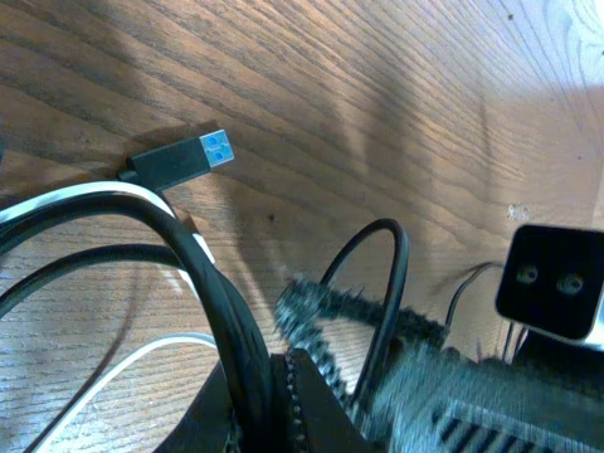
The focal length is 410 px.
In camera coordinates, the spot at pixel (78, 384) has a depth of 13.7 cm.
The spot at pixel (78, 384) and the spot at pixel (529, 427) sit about 13.6 cm from each other.
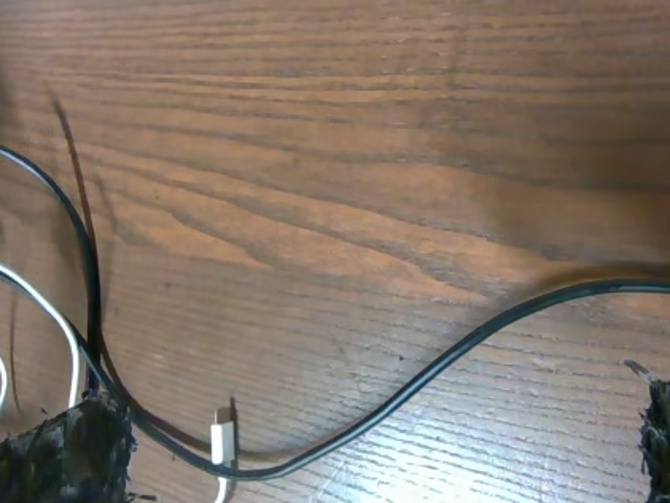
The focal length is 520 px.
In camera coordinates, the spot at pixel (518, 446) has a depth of 17.9 cm.
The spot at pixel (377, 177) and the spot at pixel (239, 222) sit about 7.3 cm from each other.
